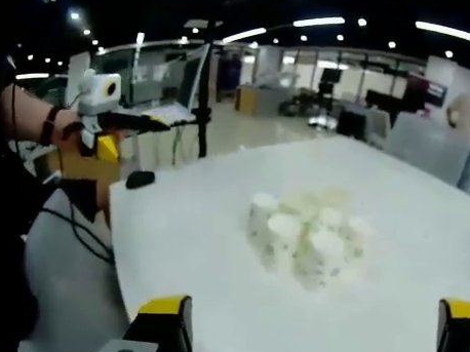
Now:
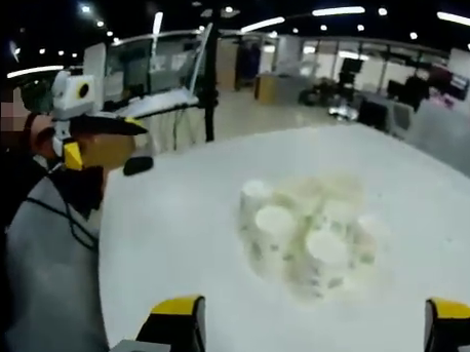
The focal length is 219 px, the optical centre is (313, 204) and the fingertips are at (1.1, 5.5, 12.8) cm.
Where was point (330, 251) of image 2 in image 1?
[333, 245]
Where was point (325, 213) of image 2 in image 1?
[321, 219]
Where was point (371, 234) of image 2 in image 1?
[361, 233]
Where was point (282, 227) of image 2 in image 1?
[291, 230]
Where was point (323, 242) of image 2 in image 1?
[325, 240]
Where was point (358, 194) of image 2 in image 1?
[348, 201]
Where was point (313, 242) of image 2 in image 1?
[318, 240]
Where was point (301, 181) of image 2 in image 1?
[297, 192]
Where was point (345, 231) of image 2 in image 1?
[338, 232]
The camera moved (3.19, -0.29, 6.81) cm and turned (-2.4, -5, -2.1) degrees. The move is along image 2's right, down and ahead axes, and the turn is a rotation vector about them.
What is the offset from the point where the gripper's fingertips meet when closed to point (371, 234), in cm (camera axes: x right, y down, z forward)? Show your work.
Match in image 1: (361, 233)
Lens distortion: small
With the camera's turn undone = (361, 233) rotated by (2.4, 5, 2.1) degrees = (380, 226)
Disparity in x = 380 − 371 = 9 px, too small to triangulate
Depth by eye ≈ 26.6 cm
Right of the camera ≈ 7.4 cm
Down from the camera ≈ 3.7 cm
Offset = (right, down, depth) − fingertips = (7.4, 3.7, 26.6) − (1.1, 5.5, 12.8) = (6.3, -1.8, 13.8) cm
Between the fingers? no
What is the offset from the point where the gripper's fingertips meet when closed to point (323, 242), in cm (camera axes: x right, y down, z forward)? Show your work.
Match in image 1: (325, 240)
Lens distortion: small
With the camera's turn undone = (325, 240) rotated by (2.4, 5, 2.1) degrees = (343, 232)
Disparity in x = 343 − 323 = 20 px
Pixels from centre = 343 − 313 = 30 px
Depth = (focal length × move right − pixels from centre × move ahead) ÷ disparity = (219 × 3.19 − 30 × 6.81) ÷ 20 = (698.61 − 204.3) ÷ 20 = 494.31 ÷ 20 = 24.7 cm
Right of the camera = (x − centre x) × depth ÷ focal length = (323 − 313) × 24.7 ÷ 219 = 1.1 cm
Down from the camera = (y − centre y) × depth ÷ focal length = (242 − 204) × 24.7 ÷ 219 = 4.3 cm
Offset = (right, down, depth) − fingertips = (1.1, 4.3, 24.7) − (1.1, 5.5, 12.8) = (0.0, -1.2, 11.9) cm
Between the fingers? no
